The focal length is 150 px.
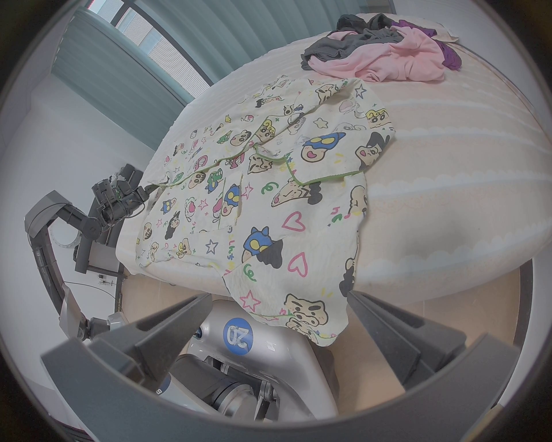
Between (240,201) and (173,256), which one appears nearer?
(240,201)

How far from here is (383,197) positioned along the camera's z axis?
128 millimetres

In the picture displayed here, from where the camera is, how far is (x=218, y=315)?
363 mm

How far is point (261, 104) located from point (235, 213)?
26.9 cm

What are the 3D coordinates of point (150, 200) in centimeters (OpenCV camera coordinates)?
(-46.9, -7.6, 45.5)

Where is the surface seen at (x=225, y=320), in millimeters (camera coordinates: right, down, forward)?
(-136, 272, 345)

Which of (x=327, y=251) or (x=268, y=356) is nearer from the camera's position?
(x=327, y=251)

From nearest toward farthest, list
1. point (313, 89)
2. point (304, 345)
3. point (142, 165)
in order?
1. point (313, 89)
2. point (304, 345)
3. point (142, 165)

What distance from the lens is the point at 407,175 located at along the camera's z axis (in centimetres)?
12.2

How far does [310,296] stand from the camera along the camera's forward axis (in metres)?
0.134

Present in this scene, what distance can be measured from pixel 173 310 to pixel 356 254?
137 millimetres

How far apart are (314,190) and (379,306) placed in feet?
0.395

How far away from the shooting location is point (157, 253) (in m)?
0.271

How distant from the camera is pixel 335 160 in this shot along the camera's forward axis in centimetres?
14.6

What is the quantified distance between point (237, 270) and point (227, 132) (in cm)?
31.6

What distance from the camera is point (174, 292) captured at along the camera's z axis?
0.827 m

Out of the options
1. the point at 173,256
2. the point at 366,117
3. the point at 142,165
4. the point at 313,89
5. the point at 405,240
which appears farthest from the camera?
the point at 142,165

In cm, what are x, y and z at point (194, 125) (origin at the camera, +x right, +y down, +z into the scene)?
(-36.3, -43.0, 55.0)

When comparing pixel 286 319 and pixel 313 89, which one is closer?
pixel 286 319

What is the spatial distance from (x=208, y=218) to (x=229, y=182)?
0.222 ft

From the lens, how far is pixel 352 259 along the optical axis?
0.118 meters

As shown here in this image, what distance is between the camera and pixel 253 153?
0.225 m

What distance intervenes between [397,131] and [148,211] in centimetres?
68.4
